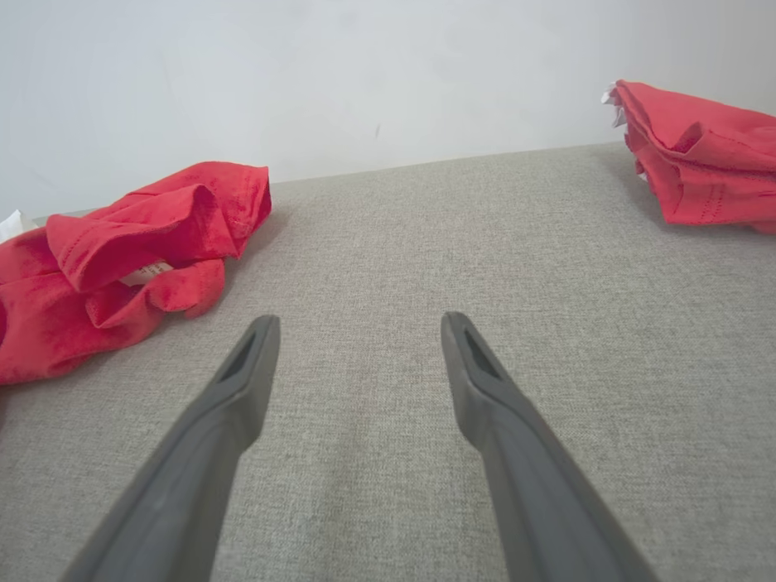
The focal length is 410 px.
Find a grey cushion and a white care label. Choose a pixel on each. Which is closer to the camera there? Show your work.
Grey cushion: pixel (696, 343), depth ≈ 17.0 cm
White care label: pixel (140, 276), depth ≈ 22.7 cm
Compare the depths: 17.0 < 22.7
Closer: grey cushion
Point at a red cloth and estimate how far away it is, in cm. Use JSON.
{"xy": [744, 166], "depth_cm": 19.6}
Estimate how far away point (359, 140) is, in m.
0.56
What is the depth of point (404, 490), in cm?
14.9
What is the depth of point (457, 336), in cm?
10.1
